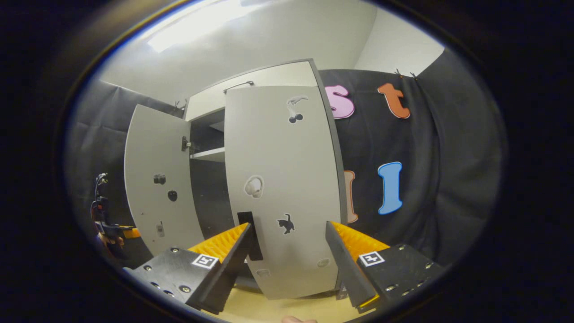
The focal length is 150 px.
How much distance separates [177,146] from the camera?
392 millimetres

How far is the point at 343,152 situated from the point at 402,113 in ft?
1.493

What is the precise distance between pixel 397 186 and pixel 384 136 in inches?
11.51

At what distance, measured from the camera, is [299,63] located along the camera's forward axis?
0.378 meters

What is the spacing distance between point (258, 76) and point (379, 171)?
67.5 centimetres

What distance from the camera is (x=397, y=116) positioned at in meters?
0.551

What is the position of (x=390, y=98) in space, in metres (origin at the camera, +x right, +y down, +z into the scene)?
(0.573, -0.417, 0.563)

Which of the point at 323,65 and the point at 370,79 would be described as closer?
the point at 370,79

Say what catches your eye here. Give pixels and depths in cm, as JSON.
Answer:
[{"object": "white shelf", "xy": [208, 155], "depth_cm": 47.6}]

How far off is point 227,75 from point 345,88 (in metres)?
1.449

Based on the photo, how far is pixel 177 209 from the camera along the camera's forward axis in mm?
348

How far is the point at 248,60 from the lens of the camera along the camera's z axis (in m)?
1.130

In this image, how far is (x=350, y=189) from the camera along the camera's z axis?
0.613 m

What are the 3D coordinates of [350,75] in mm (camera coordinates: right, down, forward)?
(373, -612, 642)

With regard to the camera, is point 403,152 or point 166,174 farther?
point 403,152

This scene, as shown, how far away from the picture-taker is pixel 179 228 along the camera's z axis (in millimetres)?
324

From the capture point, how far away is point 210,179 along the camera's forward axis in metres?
0.563
